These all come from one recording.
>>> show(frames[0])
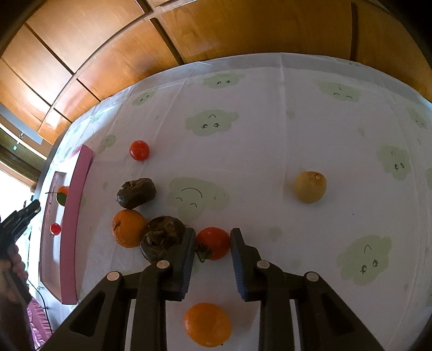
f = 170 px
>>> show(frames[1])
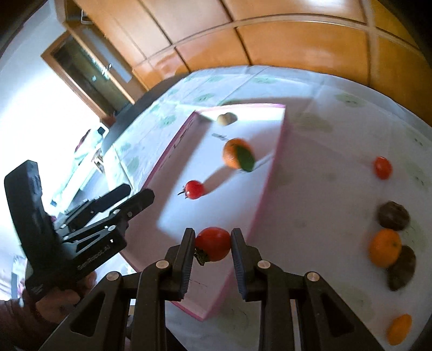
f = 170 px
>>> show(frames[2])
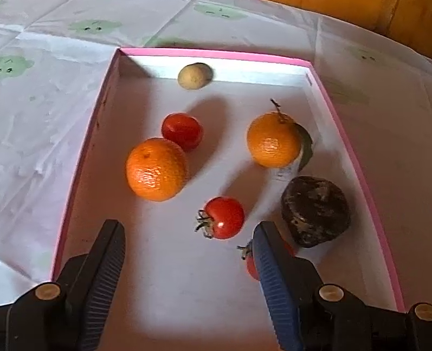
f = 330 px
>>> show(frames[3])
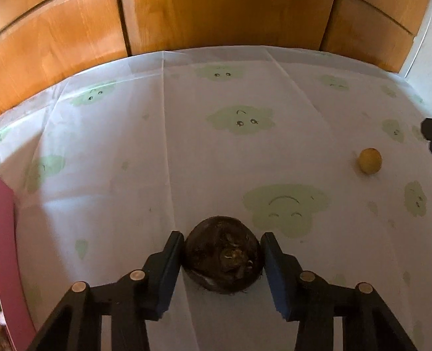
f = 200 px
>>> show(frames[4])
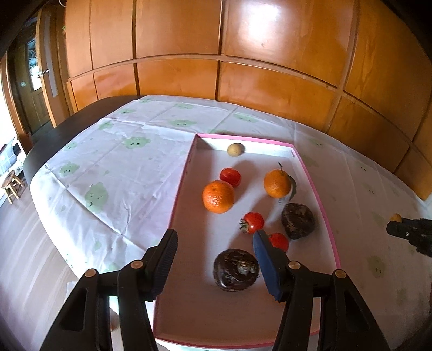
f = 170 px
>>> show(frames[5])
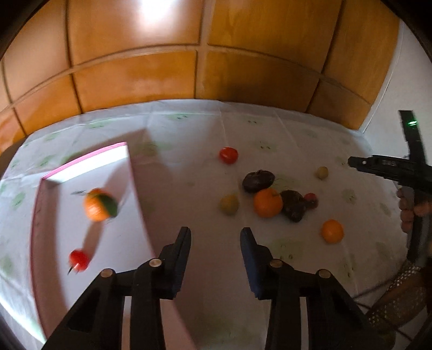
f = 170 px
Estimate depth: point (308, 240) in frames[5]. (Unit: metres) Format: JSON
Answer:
{"value_m": 0.201}
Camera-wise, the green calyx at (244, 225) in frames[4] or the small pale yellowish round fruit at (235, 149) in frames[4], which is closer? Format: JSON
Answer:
{"value": "green calyx"}
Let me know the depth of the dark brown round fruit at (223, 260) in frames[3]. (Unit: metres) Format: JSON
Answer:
{"value_m": 0.097}
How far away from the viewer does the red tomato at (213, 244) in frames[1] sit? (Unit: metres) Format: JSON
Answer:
{"value_m": 0.110}
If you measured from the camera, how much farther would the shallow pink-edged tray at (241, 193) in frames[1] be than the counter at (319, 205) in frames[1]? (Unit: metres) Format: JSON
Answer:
{"value_m": 0.047}
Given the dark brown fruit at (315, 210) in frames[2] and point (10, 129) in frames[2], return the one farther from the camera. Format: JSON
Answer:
{"value": "point (10, 129) in frames[2]"}
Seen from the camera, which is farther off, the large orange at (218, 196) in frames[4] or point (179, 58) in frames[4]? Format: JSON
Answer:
{"value": "point (179, 58) in frames[4]"}
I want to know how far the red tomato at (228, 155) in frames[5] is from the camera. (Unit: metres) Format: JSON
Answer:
{"value_m": 0.257}
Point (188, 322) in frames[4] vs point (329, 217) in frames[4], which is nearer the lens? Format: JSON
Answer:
{"value": "point (188, 322) in frames[4]"}
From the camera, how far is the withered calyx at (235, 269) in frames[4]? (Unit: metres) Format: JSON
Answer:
{"value_m": 0.138}
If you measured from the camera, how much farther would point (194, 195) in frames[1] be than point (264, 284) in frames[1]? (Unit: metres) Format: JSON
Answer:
{"value_m": 0.151}
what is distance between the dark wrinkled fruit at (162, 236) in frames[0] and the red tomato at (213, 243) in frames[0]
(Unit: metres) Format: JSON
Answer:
{"value_m": 0.042}
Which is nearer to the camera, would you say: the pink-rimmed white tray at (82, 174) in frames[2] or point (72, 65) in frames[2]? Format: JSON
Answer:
{"value": "pink-rimmed white tray at (82, 174) in frames[2]"}
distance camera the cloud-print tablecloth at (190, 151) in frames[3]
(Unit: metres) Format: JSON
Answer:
{"value_m": 0.166}
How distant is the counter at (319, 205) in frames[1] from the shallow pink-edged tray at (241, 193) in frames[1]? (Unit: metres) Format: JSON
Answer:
{"value_m": 0.097}
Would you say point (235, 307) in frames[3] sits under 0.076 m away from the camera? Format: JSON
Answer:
{"value": false}
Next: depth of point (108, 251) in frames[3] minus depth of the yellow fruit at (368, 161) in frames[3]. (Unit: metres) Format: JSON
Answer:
{"value_m": -0.038}
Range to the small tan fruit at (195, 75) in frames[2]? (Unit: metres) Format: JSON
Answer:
{"value_m": 0.283}
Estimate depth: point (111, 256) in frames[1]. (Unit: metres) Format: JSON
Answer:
{"value_m": 0.102}
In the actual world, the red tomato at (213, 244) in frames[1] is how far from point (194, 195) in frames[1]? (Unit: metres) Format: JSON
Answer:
{"value_m": 0.113}
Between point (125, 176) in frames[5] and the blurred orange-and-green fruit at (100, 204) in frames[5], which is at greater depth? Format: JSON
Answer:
{"value": "point (125, 176) in frames[5]"}
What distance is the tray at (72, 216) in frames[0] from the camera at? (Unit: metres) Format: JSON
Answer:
{"value_m": 0.199}
